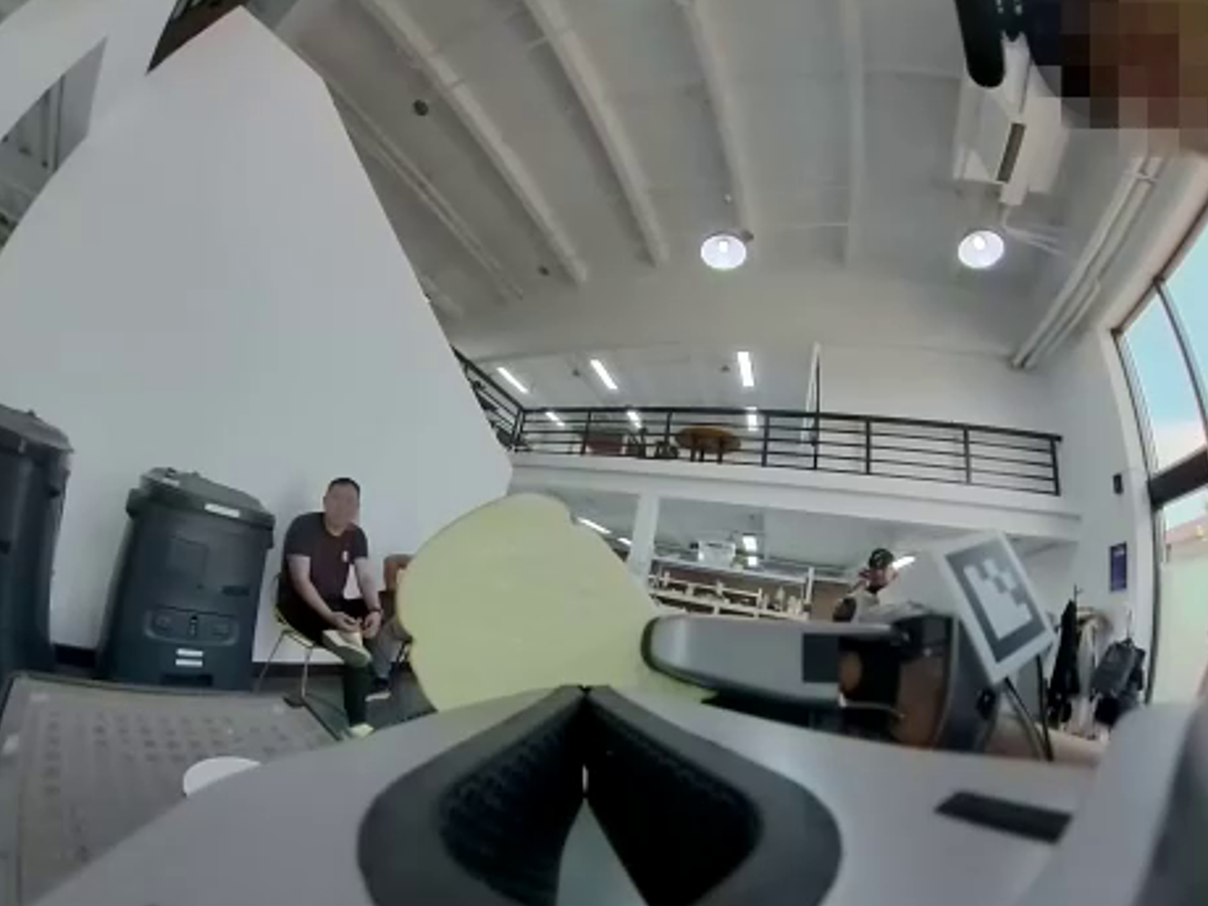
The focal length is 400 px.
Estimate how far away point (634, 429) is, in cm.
640.1
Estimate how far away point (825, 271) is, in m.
5.156
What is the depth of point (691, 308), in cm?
606.6
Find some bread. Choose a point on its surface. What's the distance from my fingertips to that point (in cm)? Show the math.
Where the fingertips would meet: pixel (598, 679), depth ≈ 11.0 cm
Bread: pixel (516, 602), depth ≈ 17.4 cm
Ahead = object depth − fingertip depth = 17.4 − 11.0 = 6.4 cm
Right of the fingertips ≈ -3.3 cm
Down from the fingertips ≈ -0.6 cm
Total distance = √(ahead² + right² + down²) = √(6.4² + (-3.3)² + (-0.6)²) = 7.2 cm
